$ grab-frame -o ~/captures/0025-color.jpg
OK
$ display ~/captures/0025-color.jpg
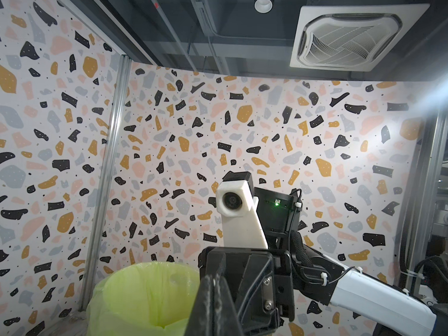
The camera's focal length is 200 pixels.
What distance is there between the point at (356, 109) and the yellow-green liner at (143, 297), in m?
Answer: 0.841 m
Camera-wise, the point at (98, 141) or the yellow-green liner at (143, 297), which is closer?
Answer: The yellow-green liner at (143, 297)
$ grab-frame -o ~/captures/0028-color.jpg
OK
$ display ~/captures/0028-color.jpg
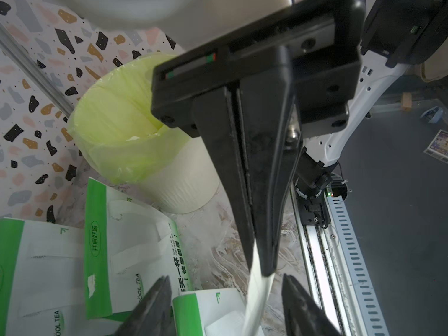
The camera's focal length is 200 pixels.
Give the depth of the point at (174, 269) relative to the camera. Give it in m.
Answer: 0.412 m
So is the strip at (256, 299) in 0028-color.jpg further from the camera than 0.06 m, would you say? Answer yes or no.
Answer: Yes
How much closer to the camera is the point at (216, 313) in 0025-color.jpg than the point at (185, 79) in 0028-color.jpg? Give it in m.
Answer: 0.029 m
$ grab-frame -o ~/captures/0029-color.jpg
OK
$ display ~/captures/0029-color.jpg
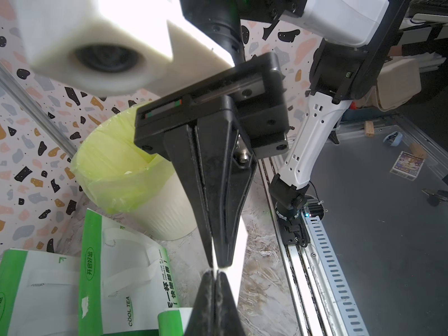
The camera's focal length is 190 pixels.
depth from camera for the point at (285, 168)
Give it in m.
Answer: 0.458 m
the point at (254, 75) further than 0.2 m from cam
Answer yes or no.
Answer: No
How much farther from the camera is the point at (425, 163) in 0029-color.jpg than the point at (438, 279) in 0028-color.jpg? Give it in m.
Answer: 0.225 m
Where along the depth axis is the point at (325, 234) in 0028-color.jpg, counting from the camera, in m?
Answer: 0.485 m
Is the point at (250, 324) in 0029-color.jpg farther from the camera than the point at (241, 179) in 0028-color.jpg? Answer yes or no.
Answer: Yes
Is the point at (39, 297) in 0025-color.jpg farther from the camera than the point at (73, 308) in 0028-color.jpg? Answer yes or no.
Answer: Yes
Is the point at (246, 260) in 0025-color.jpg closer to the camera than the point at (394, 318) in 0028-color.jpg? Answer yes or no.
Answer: Yes
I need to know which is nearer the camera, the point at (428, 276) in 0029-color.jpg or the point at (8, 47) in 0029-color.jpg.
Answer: The point at (428, 276) in 0029-color.jpg
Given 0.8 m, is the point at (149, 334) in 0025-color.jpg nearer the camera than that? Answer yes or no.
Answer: Yes
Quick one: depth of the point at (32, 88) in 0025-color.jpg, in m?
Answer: 0.518 m
